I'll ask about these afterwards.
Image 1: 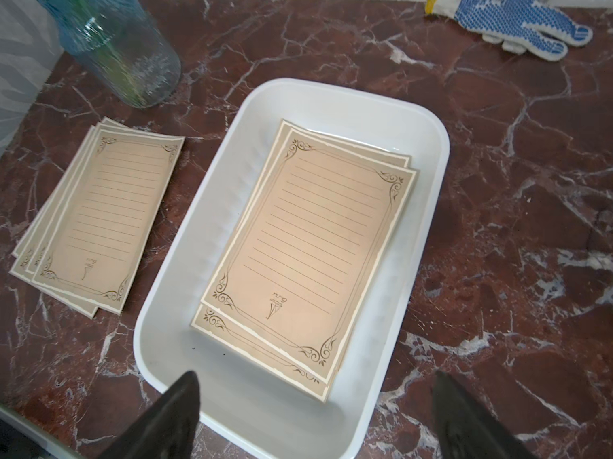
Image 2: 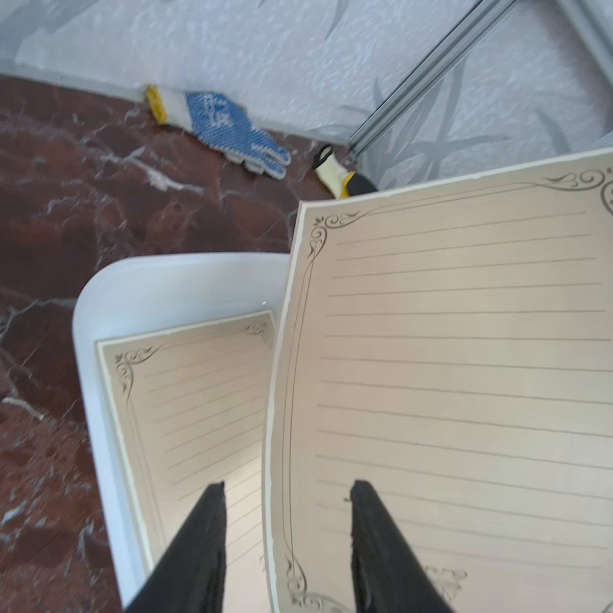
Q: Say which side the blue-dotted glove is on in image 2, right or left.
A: left
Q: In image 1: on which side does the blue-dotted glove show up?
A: right
